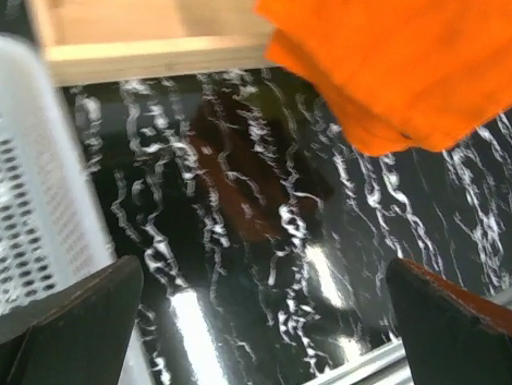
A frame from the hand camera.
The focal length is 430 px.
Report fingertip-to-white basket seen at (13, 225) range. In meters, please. 0.36 m
